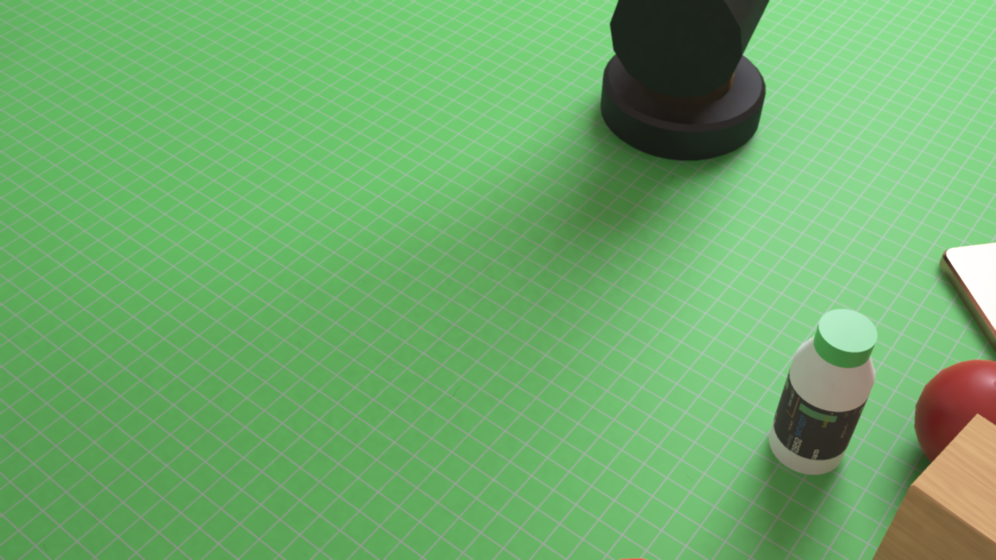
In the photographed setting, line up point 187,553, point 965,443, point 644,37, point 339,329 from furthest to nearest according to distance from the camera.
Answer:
point 644,37 → point 339,329 → point 187,553 → point 965,443

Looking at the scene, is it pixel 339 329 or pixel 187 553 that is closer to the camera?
pixel 187 553

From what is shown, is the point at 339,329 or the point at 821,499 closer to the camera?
the point at 821,499

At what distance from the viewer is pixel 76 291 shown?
0.705 m

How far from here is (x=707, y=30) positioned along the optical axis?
0.719 m

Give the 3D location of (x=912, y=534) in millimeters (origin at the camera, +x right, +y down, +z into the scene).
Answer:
(206, 127, 517)

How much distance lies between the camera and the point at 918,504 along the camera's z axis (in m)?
0.503

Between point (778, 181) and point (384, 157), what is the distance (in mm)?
301

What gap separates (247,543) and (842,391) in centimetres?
33.3

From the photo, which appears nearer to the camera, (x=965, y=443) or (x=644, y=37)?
(x=965, y=443)

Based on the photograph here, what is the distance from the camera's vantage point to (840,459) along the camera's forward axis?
60.3cm

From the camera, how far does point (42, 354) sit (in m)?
0.666

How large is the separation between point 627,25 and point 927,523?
401 millimetres

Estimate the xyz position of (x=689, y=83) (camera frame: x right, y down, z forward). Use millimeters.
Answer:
(139, -143, 755)

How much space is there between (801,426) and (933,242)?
0.238m

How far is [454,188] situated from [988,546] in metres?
0.439

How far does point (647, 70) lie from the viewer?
762mm

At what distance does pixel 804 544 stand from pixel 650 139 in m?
0.338

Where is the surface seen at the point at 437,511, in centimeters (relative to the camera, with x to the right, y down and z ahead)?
(-3.4, 13.1, 58.7)

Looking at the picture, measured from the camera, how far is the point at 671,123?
0.776m

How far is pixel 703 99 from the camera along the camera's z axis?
787 mm

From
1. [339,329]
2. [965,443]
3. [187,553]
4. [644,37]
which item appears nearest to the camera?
[965,443]

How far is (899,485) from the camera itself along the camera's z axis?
1.962ft
